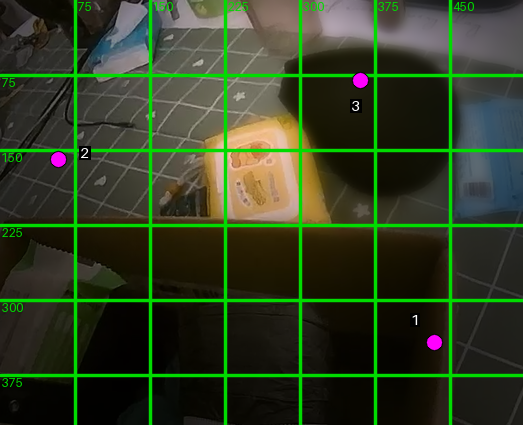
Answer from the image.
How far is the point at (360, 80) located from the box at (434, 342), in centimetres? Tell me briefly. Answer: Close to 23.7 centimetres.
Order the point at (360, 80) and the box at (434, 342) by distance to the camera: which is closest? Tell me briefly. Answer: Pretty sure it's the box at (434, 342).
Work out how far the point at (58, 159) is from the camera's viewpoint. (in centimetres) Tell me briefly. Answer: Roughly 60.6 centimetres from the viewpoint.
